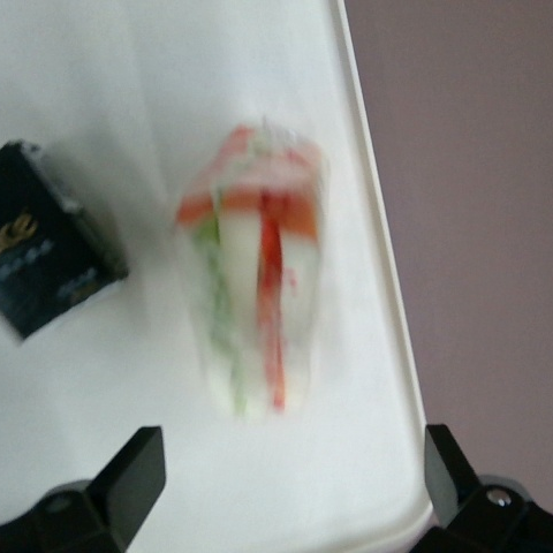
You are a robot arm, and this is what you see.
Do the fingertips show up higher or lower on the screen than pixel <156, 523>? The fingertips are higher in the frame.
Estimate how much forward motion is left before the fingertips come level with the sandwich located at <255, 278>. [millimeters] Around 55 mm forward.
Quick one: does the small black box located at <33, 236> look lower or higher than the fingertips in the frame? In the frame, the small black box located at <33, 236> appears higher than the fingertips.
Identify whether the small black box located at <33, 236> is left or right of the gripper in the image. Left!
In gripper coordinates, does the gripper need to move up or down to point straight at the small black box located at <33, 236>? You'd move up.
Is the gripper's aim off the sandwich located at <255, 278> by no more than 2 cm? no
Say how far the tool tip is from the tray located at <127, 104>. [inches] Distance is 7.1 in.
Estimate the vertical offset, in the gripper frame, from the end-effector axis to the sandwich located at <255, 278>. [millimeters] Shift 46 mm up.
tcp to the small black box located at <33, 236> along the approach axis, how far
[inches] About 1.9 in.
